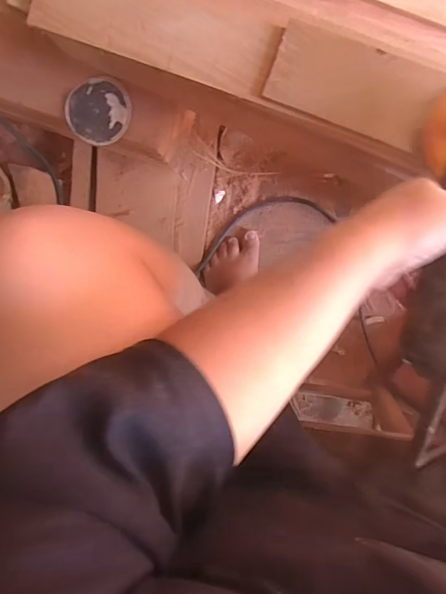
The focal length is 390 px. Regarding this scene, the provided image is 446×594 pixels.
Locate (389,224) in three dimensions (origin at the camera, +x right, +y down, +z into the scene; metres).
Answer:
(0.118, -0.051, 0.277)

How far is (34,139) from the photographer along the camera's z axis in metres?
0.78

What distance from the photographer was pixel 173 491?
22.8 cm

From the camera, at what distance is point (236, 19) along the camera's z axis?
410 mm

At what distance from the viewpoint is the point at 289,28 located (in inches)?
15.61

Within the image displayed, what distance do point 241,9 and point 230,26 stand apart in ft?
0.06

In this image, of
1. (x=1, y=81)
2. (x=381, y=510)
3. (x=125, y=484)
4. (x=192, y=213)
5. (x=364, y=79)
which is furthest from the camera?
(x=192, y=213)

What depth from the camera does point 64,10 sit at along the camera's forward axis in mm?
437

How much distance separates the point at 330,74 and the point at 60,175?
1.851ft

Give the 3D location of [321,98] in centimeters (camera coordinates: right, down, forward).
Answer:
(10.4, -20.8, 41.0)

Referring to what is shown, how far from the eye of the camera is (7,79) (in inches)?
23.93

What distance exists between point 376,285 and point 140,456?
0.22 metres

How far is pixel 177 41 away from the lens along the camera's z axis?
42.3cm

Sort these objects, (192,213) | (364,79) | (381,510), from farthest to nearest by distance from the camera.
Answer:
1. (192,213)
2. (364,79)
3. (381,510)

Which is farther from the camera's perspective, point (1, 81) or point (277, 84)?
point (1, 81)

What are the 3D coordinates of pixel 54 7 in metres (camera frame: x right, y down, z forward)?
(-0.189, -0.325, 0.438)

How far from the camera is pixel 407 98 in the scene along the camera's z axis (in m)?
0.40

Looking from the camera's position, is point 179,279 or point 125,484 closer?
point 125,484

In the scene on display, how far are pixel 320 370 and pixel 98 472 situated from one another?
2.089 feet

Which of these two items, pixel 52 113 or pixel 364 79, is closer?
pixel 364 79

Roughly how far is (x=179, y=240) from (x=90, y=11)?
1.264 ft

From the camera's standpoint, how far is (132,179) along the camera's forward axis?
73.7cm

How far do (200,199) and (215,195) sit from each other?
3.1 cm
